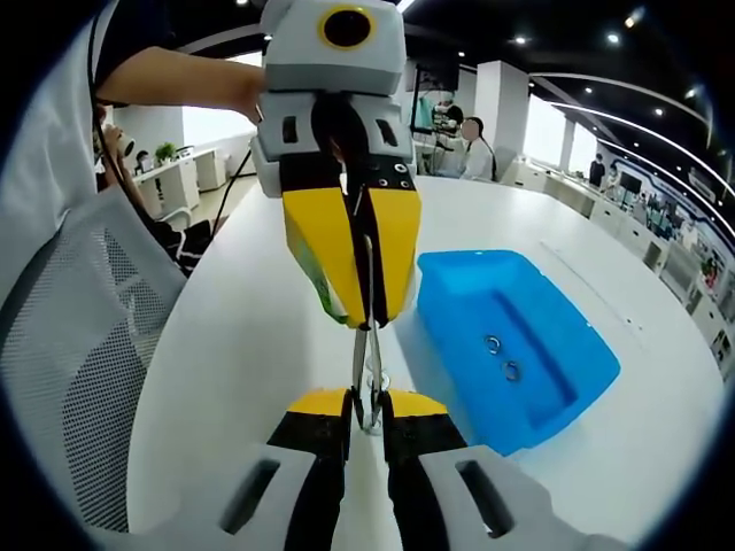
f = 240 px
The distance of point (492, 279) from the container seen at (523, 346) is about 8 cm.
The distance of point (190, 215) from point (512, 132) is about 452 cm.
The distance of point (237, 154) from point (208, 273) is about 443 cm.
The distance of point (449, 372) from point (503, 149) is about 245 cm.
